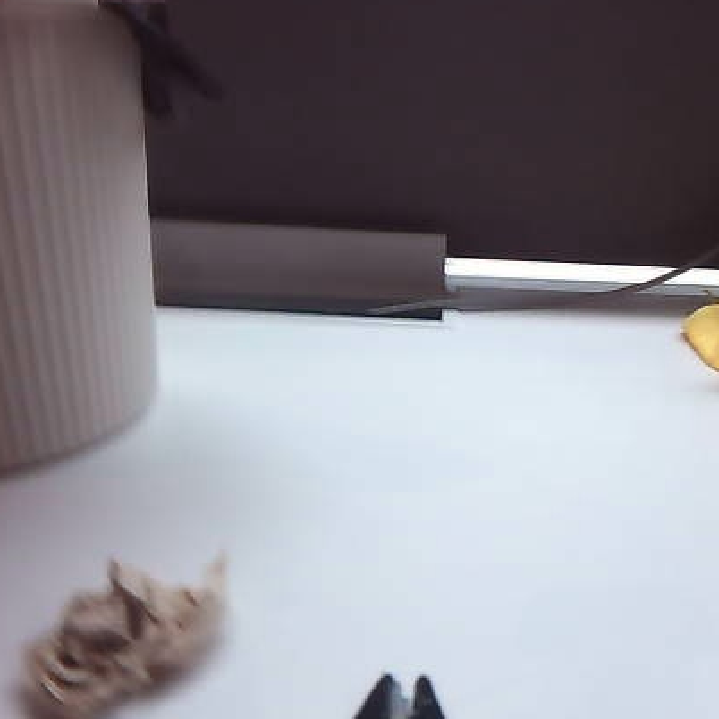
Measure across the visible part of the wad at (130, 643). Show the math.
Real size ≈ 5.0 cm
Endpoints: (95, 588), (160, 689)
Size in pixels = √((160 - 95)² + (689 - 588)²) = 120 px
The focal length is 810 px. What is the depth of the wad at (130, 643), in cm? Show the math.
Depth = focal length × real size / size in pixels = 810 × 5.0 / 120 = 33.8 cm
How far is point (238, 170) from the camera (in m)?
0.789
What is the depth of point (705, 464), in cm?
50.5
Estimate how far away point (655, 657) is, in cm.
35.0
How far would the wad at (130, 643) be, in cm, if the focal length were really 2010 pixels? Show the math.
Depth = focal length × real size / size in pixels = 2010 × 5.0 / 120 = 83.8 cm
